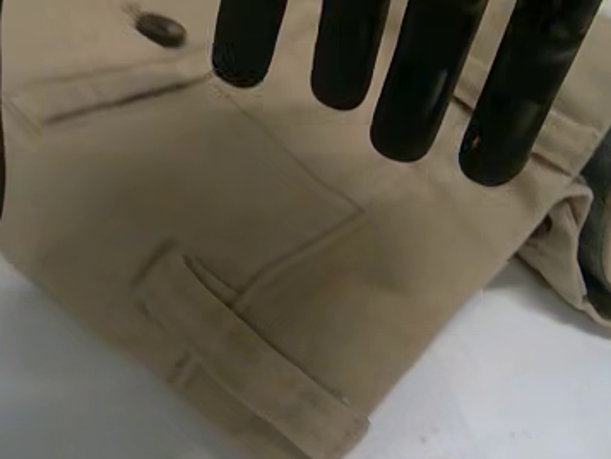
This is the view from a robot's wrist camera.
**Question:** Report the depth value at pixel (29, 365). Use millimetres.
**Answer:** 147 millimetres

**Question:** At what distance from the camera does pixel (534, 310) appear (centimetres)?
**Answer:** 26 centimetres

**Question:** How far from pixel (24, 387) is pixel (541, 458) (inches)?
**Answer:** 6 inches

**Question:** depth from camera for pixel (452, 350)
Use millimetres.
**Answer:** 223 millimetres

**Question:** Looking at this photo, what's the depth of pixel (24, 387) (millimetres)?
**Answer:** 143 millimetres

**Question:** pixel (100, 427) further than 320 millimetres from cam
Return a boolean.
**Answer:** false

